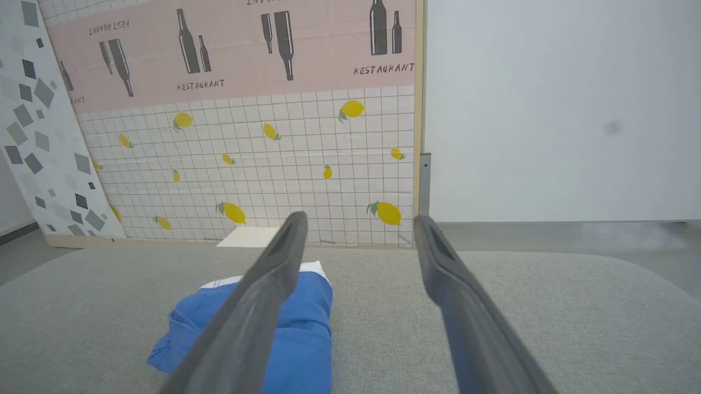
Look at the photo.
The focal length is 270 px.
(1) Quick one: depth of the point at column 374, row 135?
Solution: 85 centimeters.
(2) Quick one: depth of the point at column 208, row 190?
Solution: 102 centimeters.
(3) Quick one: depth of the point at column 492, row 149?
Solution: 94 centimeters.
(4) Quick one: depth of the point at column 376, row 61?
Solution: 77 centimeters.
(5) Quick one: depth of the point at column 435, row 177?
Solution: 101 centimeters.
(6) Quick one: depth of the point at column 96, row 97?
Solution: 94 centimeters.
